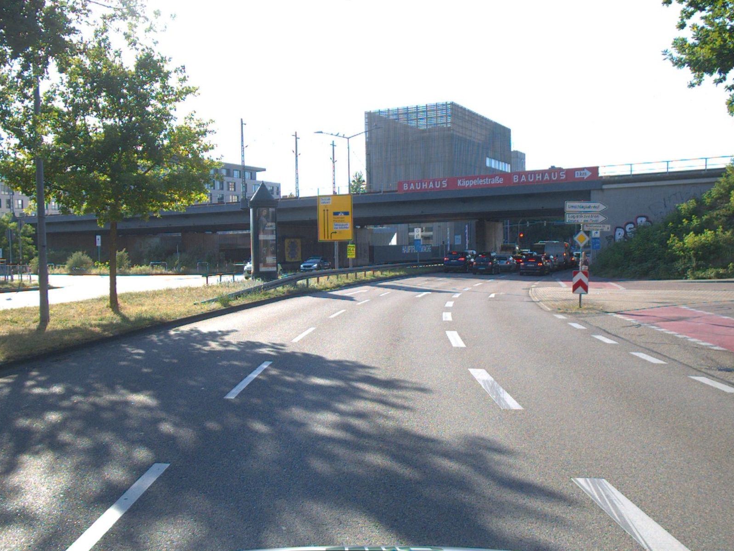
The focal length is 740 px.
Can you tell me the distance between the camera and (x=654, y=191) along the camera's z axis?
5586 cm

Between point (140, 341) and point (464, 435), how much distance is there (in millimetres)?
9183

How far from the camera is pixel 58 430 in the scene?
22.3 ft

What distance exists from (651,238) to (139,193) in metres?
38.6

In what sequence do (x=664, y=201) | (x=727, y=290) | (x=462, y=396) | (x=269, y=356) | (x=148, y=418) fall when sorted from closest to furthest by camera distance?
(x=148, y=418) < (x=462, y=396) < (x=269, y=356) < (x=727, y=290) < (x=664, y=201)

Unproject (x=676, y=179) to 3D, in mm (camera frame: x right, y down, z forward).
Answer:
(22562, -6640, 54707)

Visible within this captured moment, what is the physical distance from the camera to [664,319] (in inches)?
857

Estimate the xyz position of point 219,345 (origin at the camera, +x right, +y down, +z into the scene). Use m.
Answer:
(-2.77, 1.26, 13.79)

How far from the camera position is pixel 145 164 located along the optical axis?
2307 cm

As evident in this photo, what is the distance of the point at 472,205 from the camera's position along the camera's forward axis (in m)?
65.9

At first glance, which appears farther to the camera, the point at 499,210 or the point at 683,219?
the point at 499,210

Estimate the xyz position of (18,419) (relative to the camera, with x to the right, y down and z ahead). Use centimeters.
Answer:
(-340, 134, 712)

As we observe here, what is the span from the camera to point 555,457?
6.35 metres

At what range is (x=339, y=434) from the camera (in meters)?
7.02

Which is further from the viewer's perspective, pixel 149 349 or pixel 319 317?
pixel 319 317

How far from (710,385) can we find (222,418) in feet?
22.6

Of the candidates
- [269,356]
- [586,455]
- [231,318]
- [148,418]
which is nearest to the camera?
[586,455]

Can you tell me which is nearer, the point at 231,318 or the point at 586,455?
the point at 586,455

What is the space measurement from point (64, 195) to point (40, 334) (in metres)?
8.80

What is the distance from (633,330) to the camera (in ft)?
59.4

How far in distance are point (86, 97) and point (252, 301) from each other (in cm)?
851

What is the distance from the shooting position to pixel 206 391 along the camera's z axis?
29.4ft

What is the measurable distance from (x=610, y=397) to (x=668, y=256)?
40841mm
